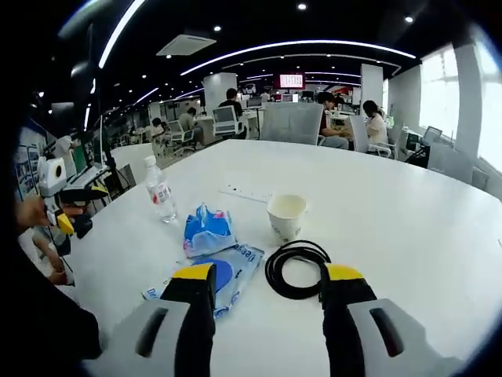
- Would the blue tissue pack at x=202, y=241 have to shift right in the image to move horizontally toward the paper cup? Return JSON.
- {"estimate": "yes"}
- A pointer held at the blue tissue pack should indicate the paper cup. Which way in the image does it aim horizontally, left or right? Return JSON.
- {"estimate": "right"}
